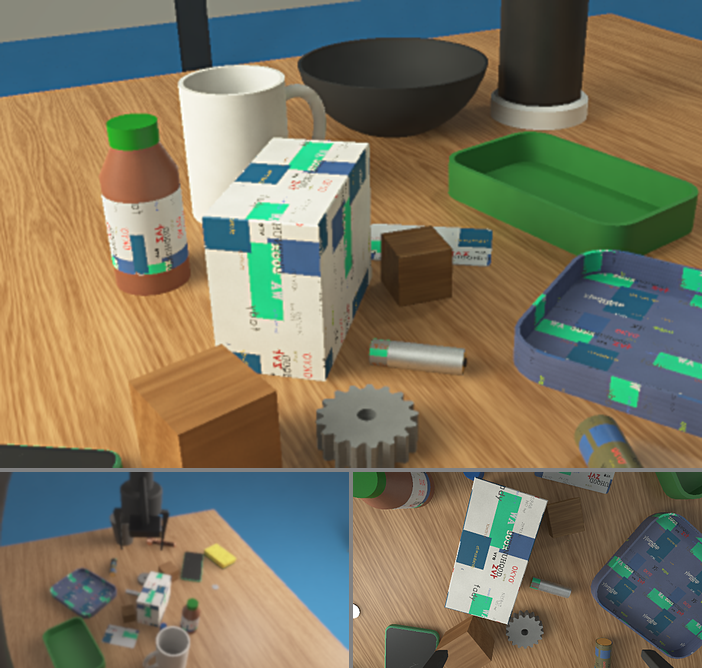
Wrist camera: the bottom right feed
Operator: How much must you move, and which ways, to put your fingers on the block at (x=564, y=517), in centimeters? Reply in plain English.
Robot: Reaching the block at (x=564, y=517) means the fingers travel 3.3 centimeters to the right, 5.8 centimeters up and 16.7 centimeters forward.
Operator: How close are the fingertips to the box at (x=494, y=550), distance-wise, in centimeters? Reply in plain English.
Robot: The straight-line distance between the gripper tips and the box at (x=494, y=550) is 11.8 centimeters.
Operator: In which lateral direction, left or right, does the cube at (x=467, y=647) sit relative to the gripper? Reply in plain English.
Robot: Measured against the claw, the cube at (x=467, y=647) lies left.
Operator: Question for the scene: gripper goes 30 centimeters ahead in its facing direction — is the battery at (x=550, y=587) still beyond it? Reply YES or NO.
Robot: NO
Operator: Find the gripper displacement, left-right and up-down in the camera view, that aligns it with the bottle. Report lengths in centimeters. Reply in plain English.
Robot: To point right at the bottle, I need to shift 11.5 centimeters to the left and 8.7 centimeters up.
